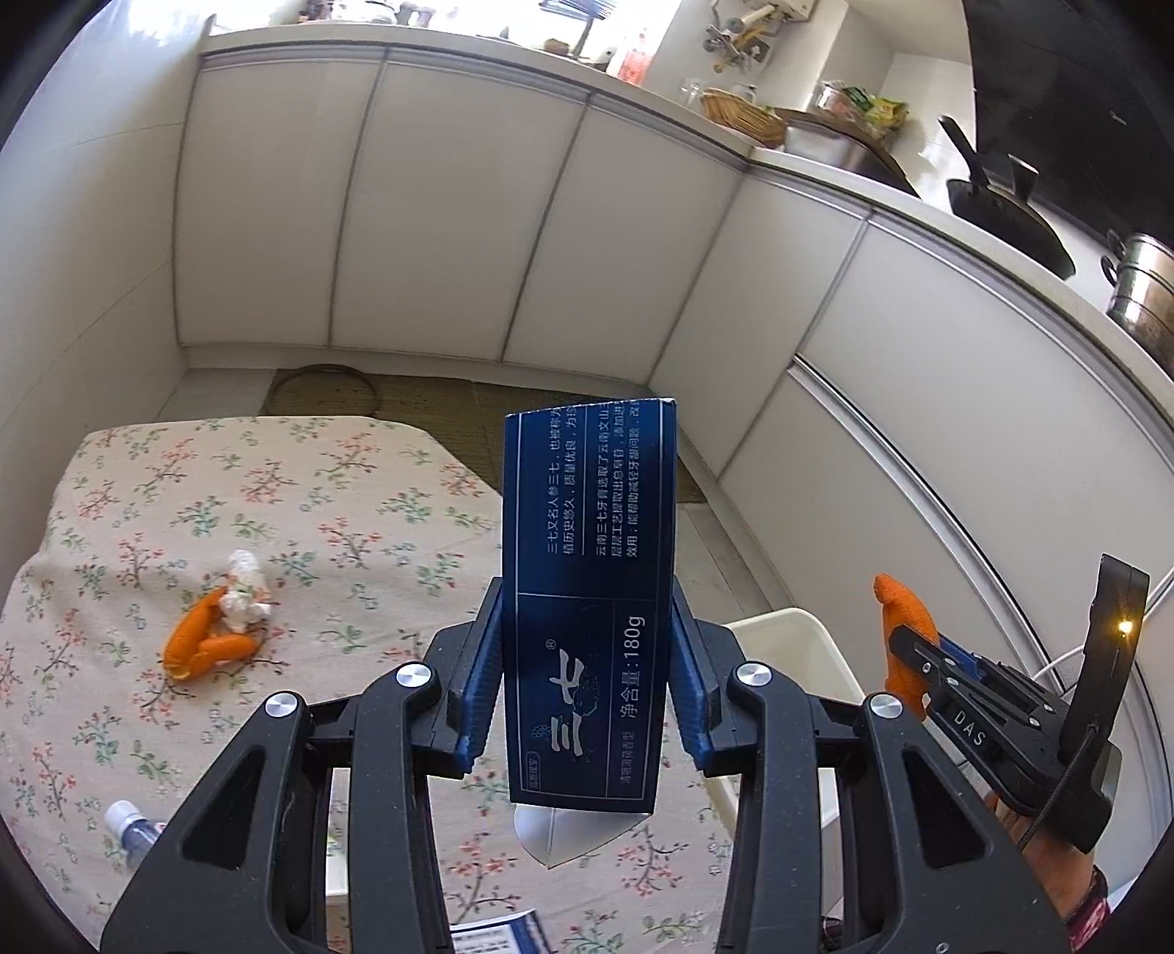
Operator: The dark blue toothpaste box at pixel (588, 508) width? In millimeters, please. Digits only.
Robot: 39
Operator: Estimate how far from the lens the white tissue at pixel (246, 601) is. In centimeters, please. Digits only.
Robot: 24.4
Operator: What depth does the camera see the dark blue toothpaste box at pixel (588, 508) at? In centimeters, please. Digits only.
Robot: 10.2
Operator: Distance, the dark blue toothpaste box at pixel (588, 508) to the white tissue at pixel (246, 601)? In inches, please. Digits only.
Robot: 11.4
